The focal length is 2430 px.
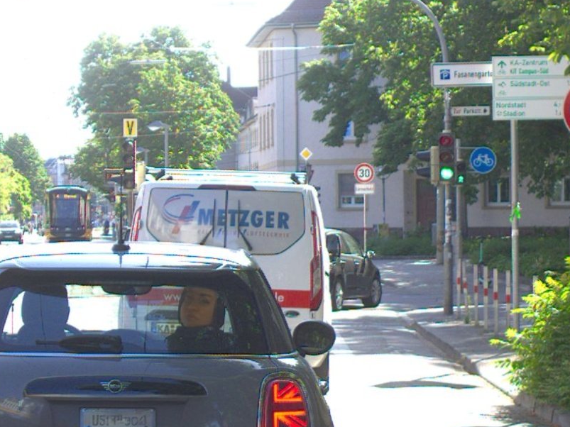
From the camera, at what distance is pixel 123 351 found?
8.99m

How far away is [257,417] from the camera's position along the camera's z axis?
8955 millimetres

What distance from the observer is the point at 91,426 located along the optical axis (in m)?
8.92

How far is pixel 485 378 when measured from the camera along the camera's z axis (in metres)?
26.1

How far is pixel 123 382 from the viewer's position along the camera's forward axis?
8.94 metres

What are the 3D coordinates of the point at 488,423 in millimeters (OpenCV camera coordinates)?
(1644, 1690, 19767)

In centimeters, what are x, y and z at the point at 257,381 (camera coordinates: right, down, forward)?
(-10, 62, 898)

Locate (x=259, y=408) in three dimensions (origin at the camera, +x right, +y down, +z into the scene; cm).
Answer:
(-9, 71, 893)

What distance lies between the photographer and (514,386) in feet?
82.6

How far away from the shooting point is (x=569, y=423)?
20.1 meters

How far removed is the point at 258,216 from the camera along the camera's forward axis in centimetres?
2157

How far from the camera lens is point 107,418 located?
29.3 ft
